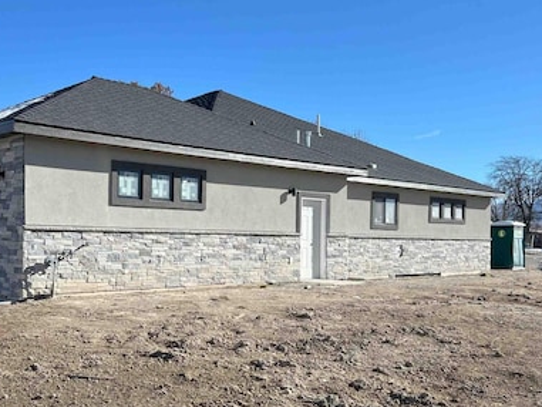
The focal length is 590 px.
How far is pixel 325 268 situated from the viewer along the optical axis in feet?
52.5

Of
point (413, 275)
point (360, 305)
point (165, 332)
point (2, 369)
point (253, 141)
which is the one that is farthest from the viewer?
point (413, 275)

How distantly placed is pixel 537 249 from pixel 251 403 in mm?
54145

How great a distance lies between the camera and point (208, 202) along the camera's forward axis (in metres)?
12.8

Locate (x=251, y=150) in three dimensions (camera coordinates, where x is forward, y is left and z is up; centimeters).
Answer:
(1366, 47, 122)

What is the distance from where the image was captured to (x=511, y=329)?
8.68 m

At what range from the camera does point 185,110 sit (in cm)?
1478

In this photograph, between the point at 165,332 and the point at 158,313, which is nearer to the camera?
the point at 165,332

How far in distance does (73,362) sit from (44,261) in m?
4.57

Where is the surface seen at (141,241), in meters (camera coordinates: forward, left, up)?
(11.51, 2.57, -0.75)

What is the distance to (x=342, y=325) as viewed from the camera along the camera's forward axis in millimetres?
8395

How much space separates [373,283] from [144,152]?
23.7 ft

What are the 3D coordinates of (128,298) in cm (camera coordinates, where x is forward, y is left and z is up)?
(1037, 256, -170)

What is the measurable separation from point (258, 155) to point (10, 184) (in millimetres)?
5555

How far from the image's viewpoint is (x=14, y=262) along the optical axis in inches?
388

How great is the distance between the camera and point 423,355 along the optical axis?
22.4ft

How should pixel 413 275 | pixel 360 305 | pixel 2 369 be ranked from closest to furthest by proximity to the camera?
pixel 2 369, pixel 360 305, pixel 413 275

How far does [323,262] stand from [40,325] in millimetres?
9566

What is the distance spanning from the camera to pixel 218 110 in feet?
60.8

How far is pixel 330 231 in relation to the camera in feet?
52.9

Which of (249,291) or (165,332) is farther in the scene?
(249,291)

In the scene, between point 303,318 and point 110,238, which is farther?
point 110,238

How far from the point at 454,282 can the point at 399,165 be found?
4.99m
